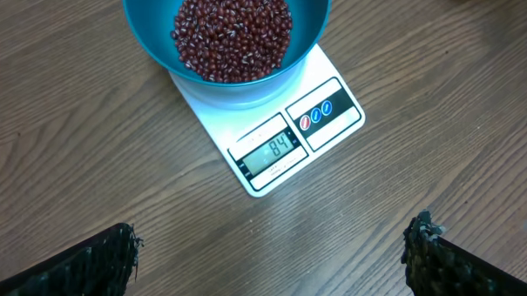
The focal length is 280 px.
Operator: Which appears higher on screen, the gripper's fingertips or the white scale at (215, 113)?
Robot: the white scale at (215, 113)
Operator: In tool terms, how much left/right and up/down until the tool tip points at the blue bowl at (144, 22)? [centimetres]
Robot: 10.8 cm to the left, 5.7 cm up
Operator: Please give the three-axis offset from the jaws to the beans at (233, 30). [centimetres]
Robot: 3.9 cm to the left, 4.7 cm up, 22.2 cm forward
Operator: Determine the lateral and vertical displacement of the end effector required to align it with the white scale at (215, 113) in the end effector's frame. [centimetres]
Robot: 5.9 cm to the left, 3.1 cm down
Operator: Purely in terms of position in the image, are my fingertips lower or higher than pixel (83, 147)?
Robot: lower
